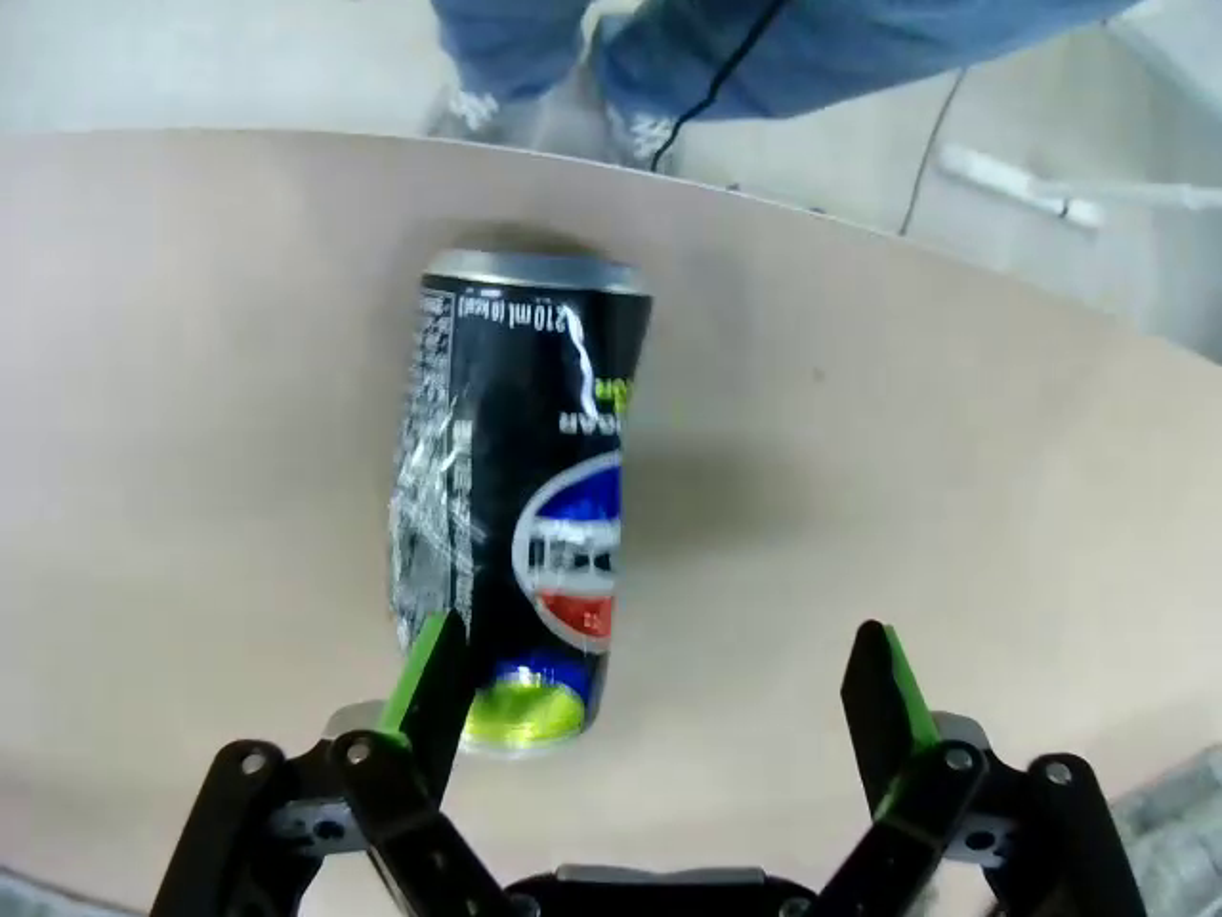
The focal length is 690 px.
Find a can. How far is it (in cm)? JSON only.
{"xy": [527, 339], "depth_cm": 13.6}
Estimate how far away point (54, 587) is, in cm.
15.6
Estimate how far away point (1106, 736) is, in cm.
39.4
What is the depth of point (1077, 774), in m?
0.08
